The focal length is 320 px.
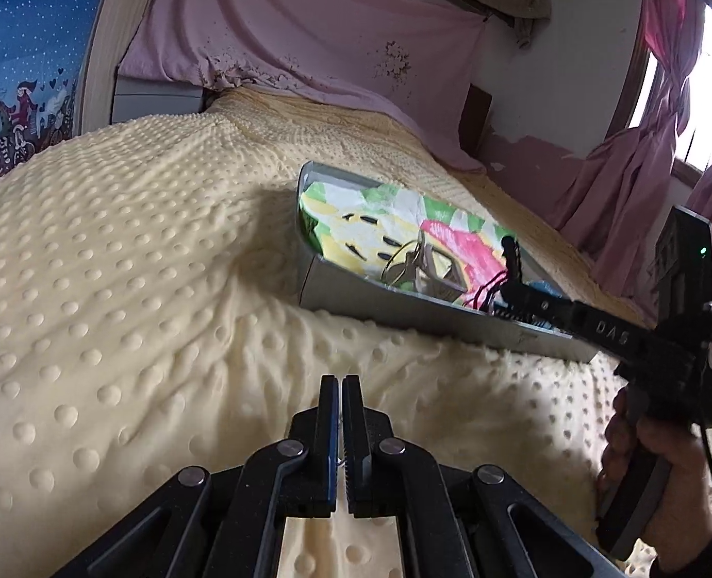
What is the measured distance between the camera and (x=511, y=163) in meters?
1.49

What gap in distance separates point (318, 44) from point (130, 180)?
4.844 ft

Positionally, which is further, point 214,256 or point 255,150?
point 255,150

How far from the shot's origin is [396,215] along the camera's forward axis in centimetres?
39.8

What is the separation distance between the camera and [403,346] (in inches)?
7.62

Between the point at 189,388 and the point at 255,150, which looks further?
the point at 255,150

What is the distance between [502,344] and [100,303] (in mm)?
278

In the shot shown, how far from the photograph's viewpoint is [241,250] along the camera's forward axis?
217 mm

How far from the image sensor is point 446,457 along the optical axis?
0.14m

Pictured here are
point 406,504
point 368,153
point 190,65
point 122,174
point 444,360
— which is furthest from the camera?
point 190,65

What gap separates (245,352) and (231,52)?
1.40 m

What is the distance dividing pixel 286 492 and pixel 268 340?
0.10 meters

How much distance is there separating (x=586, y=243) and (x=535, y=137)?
0.71 meters

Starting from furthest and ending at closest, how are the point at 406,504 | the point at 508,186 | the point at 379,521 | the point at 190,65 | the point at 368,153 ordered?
the point at 508,186, the point at 190,65, the point at 368,153, the point at 379,521, the point at 406,504

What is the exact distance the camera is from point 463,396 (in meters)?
0.18

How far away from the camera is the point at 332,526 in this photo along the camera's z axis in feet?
0.32

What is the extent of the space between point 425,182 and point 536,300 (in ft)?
1.86

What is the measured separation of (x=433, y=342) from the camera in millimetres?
208

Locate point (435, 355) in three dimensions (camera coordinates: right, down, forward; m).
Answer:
(0.052, 0.043, 0.198)

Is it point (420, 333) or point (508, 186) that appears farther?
point (508, 186)

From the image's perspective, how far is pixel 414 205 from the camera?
0.41 m

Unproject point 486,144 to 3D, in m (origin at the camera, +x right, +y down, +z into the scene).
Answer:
(0.806, -0.886, 1.683)

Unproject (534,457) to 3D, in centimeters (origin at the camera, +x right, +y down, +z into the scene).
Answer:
(11.5, 10.4, 15.8)
